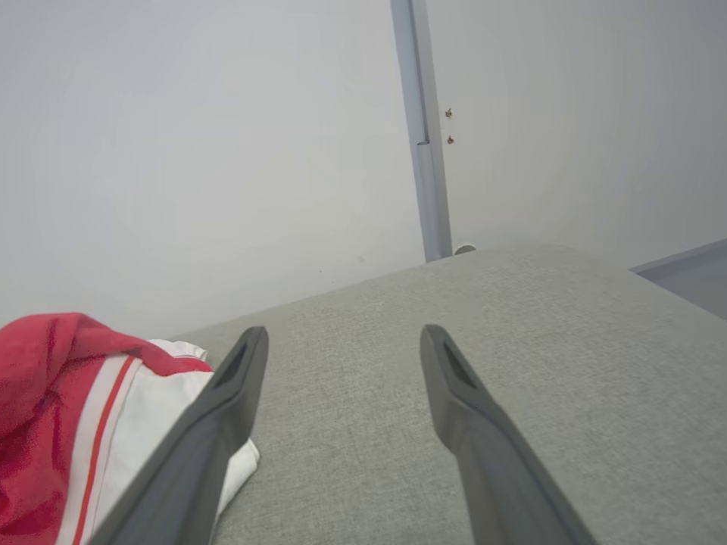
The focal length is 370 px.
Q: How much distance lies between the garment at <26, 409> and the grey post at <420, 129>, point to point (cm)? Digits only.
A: 57
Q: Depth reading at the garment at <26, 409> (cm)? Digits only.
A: 18
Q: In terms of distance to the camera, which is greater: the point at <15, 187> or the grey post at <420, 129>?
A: grey post at <420, 129>
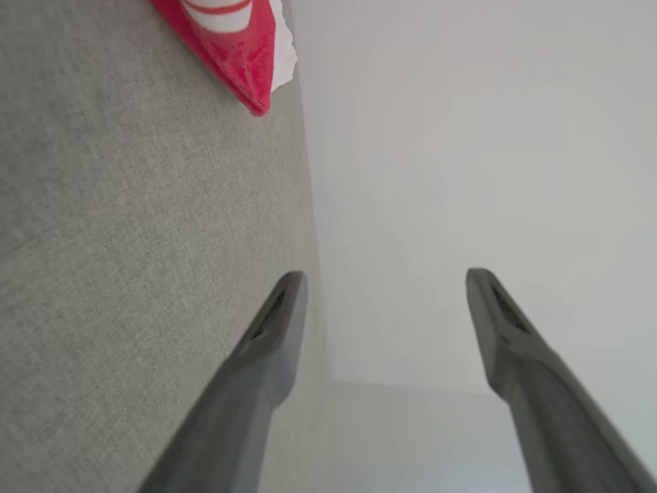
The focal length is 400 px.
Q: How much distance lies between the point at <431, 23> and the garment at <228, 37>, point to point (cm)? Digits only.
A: 41
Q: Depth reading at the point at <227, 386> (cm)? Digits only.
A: 8
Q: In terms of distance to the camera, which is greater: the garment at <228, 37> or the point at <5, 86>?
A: garment at <228, 37>
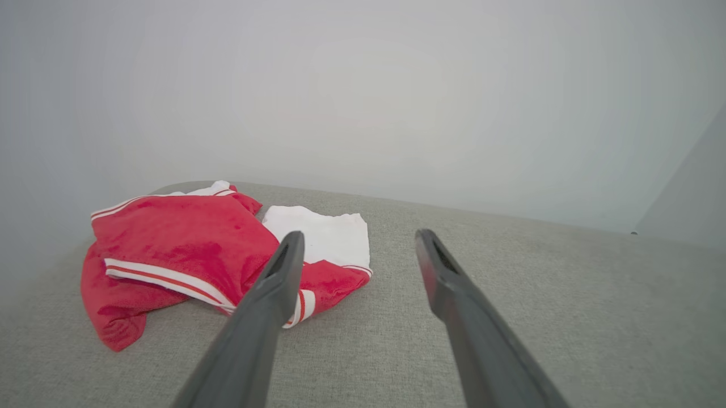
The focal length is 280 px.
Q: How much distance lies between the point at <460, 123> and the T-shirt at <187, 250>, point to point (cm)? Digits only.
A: 50
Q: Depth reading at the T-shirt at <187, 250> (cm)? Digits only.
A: 24
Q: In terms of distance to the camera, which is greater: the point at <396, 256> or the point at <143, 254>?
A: point at <396, 256>
